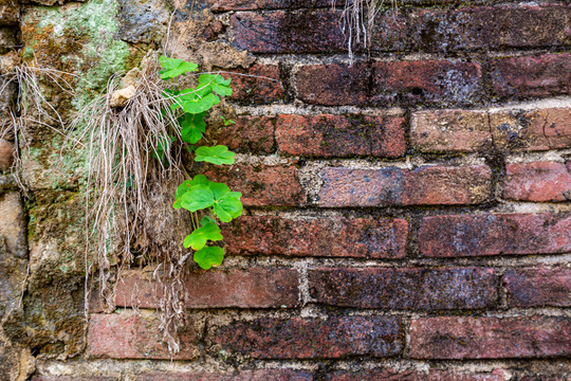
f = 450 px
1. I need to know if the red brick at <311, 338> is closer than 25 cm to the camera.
No.
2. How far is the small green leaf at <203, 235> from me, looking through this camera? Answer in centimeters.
49.2 cm.
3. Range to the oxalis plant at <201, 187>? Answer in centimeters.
48.6 cm.
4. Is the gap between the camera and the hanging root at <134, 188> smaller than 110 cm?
Yes.
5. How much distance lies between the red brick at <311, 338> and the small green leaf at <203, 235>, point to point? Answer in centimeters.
17.4 cm.
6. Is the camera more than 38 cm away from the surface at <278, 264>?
Yes.
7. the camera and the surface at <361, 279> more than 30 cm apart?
Yes.
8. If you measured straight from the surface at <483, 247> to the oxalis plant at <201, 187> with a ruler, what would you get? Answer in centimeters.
32.9 cm.
